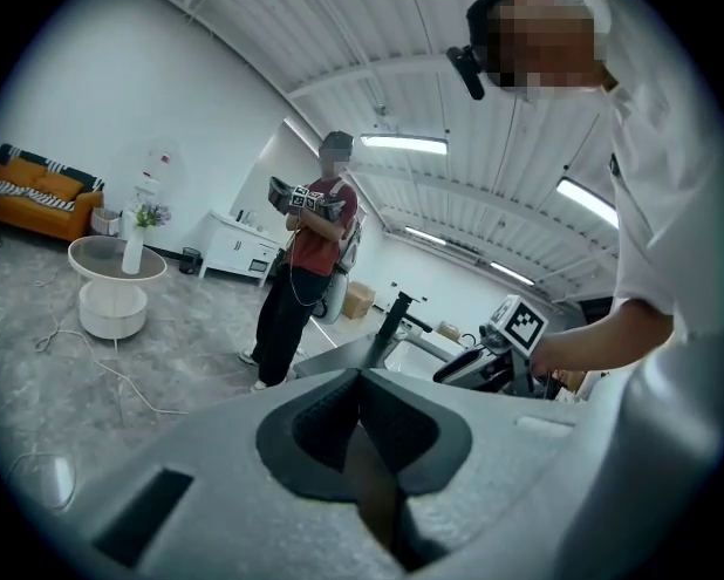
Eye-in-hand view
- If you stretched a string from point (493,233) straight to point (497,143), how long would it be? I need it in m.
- 2.26 m
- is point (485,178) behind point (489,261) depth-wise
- no
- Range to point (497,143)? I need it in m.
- 1.34 m
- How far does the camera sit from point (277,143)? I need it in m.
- 2.10 m
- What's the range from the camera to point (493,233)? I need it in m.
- 3.16 m
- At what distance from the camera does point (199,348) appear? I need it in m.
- 0.97 m
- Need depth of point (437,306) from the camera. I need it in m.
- 4.62 m
